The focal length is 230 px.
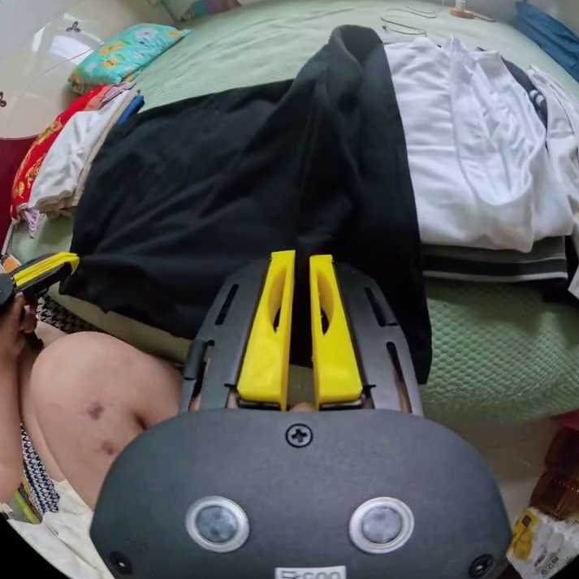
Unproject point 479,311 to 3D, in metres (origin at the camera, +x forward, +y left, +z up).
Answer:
(0.140, -0.149, -0.022)

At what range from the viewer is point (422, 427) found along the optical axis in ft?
0.15

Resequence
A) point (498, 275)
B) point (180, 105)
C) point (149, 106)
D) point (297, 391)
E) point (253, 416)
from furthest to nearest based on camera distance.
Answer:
point (149, 106), point (180, 105), point (297, 391), point (498, 275), point (253, 416)

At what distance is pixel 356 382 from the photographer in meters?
0.06

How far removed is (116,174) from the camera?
0.28 metres

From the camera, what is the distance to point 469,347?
13.9 centimetres

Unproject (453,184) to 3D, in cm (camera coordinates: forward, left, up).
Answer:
(12.5, -11.8, 7.3)

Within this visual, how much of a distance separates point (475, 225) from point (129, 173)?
439mm

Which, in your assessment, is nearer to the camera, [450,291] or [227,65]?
[450,291]

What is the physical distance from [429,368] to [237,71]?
544mm

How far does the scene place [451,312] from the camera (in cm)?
14.8

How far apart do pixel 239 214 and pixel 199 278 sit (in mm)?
75

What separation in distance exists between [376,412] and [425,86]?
275 millimetres

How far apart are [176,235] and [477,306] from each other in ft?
0.98

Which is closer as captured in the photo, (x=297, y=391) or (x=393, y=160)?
(x=393, y=160)

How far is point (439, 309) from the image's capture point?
0.498 feet

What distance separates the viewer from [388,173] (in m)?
0.15

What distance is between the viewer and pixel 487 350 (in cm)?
13.4

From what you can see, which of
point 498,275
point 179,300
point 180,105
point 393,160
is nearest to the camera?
point 498,275

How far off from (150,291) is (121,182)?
0.21 meters

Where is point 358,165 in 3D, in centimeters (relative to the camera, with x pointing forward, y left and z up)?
(15.9, -5.5, 9.9)

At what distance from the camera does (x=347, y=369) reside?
0.223 ft

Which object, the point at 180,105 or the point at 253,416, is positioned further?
the point at 180,105
